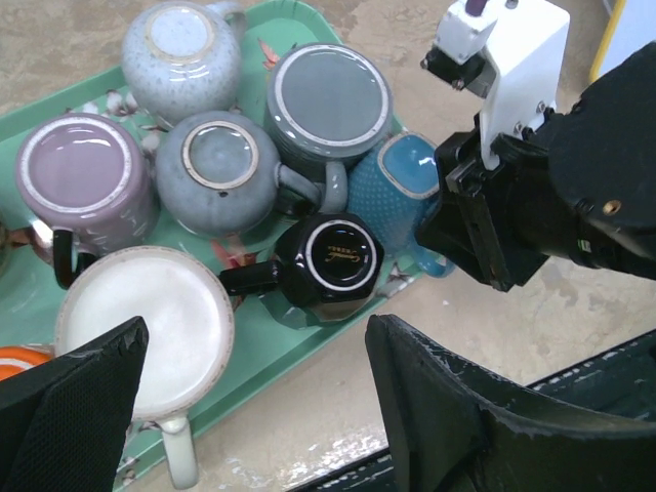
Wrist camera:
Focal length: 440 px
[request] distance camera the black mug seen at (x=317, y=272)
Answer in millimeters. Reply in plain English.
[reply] The camera is 278 millimetres from the black mug seen at (x=317, y=272).
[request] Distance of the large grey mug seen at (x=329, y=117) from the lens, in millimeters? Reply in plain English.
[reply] It's roughly 339 millimetres from the lens.
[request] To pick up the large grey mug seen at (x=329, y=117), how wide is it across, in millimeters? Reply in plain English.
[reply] 96 millimetres
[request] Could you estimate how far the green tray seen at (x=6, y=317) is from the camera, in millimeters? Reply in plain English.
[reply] Approximately 343 millimetres.
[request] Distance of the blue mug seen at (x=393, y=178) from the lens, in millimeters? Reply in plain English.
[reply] Roughly 314 millimetres from the viewpoint.
